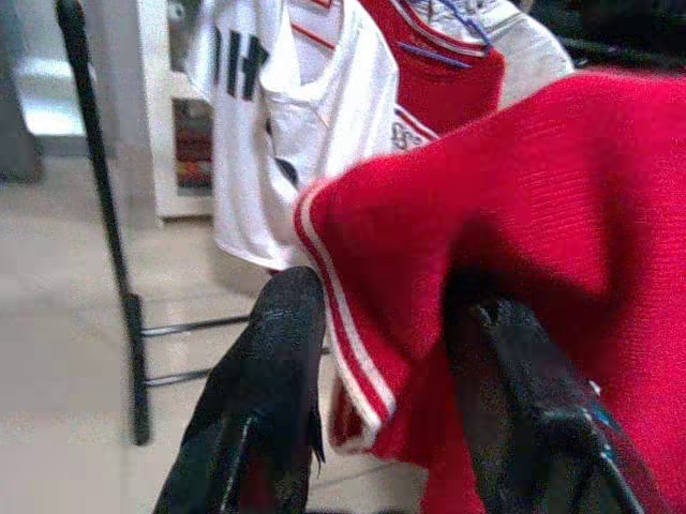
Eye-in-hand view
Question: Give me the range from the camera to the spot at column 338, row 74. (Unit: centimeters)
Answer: 63.3 centimeters.

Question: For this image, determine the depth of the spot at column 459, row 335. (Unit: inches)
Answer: 3.0 inches.

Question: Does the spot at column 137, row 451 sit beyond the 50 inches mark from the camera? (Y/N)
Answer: N.

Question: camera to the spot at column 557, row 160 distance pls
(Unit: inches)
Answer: 2.8 inches.

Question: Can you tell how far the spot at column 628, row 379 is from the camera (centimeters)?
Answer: 7.8 centimeters.

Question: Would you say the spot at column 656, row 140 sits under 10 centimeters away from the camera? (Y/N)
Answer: Y.

